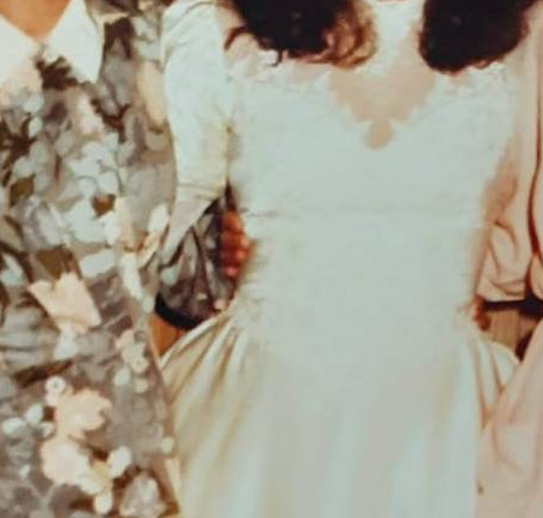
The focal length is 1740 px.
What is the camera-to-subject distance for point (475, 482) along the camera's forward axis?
1.92 meters

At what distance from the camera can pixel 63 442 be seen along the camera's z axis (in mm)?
1836

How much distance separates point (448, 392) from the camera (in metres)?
1.93

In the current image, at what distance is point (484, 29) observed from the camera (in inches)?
77.3

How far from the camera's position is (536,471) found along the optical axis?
1.89m

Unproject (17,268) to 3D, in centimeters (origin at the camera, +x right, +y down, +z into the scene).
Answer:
(-26, 1, 183)

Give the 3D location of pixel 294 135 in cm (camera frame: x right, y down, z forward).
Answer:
(3, -14, 193)

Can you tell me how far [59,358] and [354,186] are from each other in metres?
0.37

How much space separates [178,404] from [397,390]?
0.25 meters

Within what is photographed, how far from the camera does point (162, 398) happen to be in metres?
1.90

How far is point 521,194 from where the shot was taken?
198 cm

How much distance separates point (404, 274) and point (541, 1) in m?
0.37

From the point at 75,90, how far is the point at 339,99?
29 centimetres

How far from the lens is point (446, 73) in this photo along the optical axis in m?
1.95

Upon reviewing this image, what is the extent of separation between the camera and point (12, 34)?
189 centimetres

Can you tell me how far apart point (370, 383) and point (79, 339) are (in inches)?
12.5

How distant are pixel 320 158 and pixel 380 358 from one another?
230 millimetres

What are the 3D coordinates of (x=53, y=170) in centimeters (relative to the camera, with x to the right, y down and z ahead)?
(-23, -9, 186)
